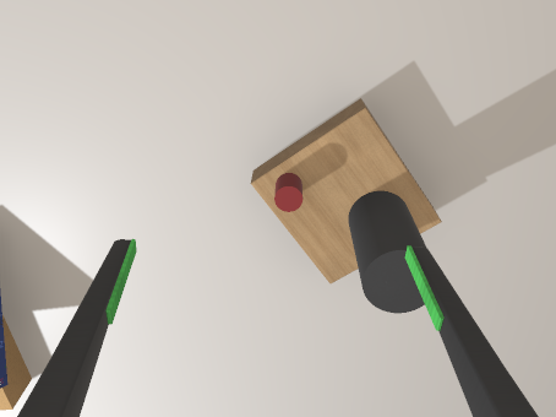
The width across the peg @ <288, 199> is 1.4 centimeters.
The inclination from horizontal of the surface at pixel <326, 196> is 0°.
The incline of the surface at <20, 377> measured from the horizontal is 90°.
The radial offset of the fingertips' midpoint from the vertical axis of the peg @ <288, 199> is 1.5 centimeters.
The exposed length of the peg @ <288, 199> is 1.7 centimeters.
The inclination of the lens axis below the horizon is 64°.
